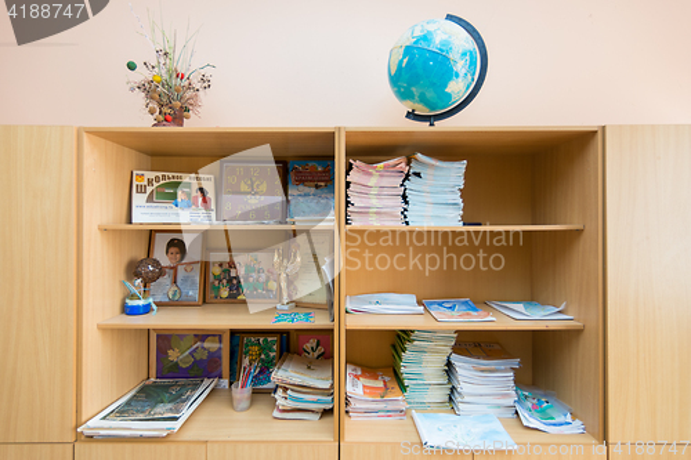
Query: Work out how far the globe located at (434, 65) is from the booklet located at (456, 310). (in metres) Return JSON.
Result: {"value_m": 0.77}
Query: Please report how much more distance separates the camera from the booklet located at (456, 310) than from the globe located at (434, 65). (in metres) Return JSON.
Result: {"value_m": 0.20}
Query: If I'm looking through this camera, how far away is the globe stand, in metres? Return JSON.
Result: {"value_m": 1.23}
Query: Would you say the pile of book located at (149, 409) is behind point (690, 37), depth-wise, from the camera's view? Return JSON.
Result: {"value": false}
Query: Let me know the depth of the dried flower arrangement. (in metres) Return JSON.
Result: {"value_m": 1.29}
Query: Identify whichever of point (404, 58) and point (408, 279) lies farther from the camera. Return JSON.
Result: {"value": "point (408, 279)"}
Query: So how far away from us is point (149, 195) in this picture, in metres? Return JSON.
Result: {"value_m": 1.37}
